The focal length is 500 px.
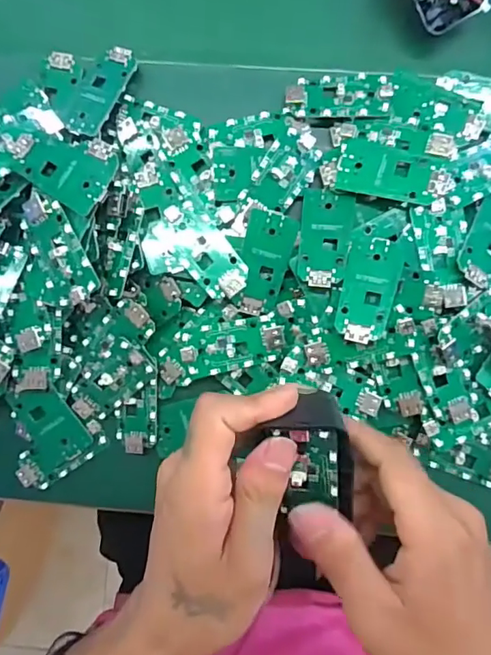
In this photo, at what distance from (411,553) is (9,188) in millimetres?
292

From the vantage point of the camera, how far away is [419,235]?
298 mm

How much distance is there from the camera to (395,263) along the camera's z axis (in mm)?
293

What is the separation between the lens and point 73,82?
320 millimetres

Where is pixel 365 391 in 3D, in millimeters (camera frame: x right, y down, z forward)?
(74, 40, 309)

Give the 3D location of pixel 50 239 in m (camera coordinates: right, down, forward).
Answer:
(-0.114, -0.052, 0.291)

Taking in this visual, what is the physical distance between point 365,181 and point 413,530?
19.5 cm

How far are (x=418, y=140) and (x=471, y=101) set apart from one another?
0.045 meters

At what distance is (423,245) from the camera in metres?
0.297

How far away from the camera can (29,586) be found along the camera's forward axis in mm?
1000

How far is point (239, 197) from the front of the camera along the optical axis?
305 millimetres

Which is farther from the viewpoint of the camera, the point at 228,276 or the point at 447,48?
the point at 447,48

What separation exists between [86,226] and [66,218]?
0.040ft

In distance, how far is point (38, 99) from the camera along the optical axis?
1.038 feet

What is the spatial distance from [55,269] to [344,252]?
0.563 feet

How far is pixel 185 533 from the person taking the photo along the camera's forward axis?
0.700ft

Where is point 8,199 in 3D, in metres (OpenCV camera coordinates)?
(-0.139, -0.075, 0.293)

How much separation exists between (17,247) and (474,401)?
29.3cm

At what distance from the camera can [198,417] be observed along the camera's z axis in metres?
0.215

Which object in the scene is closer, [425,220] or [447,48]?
[425,220]
